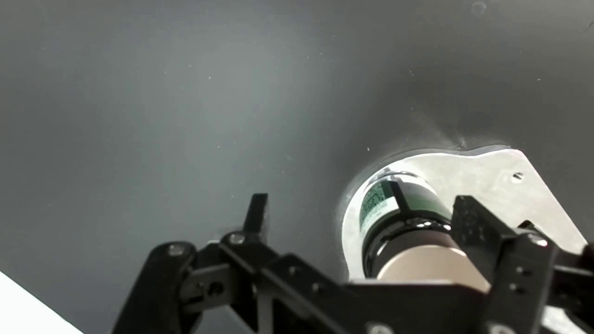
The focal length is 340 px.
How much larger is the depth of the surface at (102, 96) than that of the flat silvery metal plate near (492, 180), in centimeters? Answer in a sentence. The extra depth of the surface at (102, 96) over the flat silvery metal plate near (492, 180) is 4.8 cm.
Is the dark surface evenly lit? No, there's a soft glare
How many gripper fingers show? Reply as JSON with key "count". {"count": 2}
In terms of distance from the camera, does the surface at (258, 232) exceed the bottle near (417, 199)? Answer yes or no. no
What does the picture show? A black gripper is over a dark grey surface, near a bottle-like object with a green and white label on a silvery metal plate.
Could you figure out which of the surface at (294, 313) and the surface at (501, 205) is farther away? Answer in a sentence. Of the surface at (294, 313) and the surface at (501, 205), the more distant from the viewpoint is the surface at (501, 205).
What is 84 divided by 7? 84 divided by 7 is 12.
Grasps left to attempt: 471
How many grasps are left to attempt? There are 471 grasps left to attempt.
